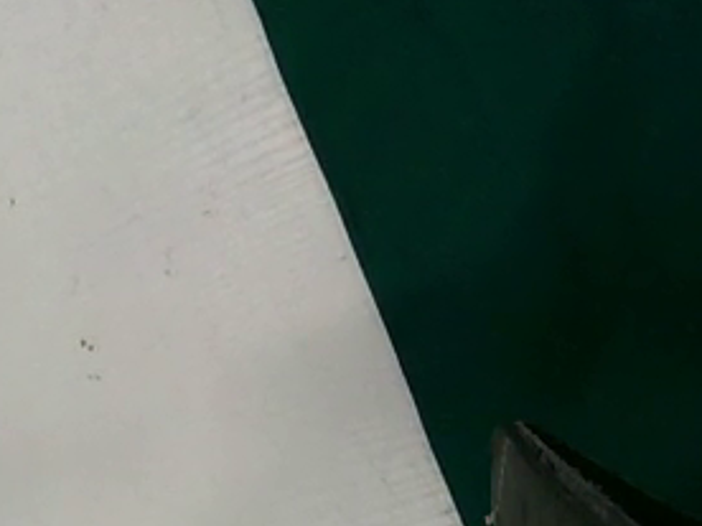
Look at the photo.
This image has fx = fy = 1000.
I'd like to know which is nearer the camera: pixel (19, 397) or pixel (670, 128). Pixel (670, 128) is nearer.
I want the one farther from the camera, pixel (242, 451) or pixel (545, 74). pixel (242, 451)
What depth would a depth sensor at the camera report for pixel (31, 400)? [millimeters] 321 millimetres or so.
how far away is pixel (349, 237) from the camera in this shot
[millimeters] Roughly 281 millimetres from the viewpoint.
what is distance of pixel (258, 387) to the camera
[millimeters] The depth is 297 millimetres.
